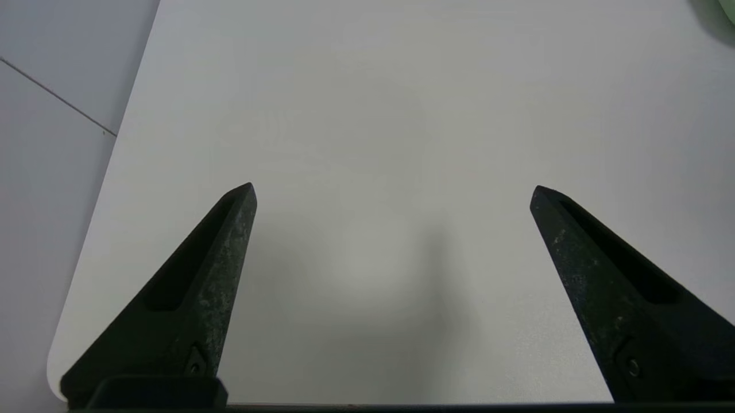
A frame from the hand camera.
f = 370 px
The distance from the camera to the surface at column 475, row 82 is 24 cm.
The distance from the camera to the surface at column 352, row 90 is 26 cm.
The distance from the camera to the surface at column 114, row 170 is 28 cm.
The distance from the camera to the surface at column 200, row 40 is 32 cm.
The distance from the camera to the surface at column 36, row 345 is 22 cm.
The distance from the camera to the surface at column 565, row 241 is 10 cm.
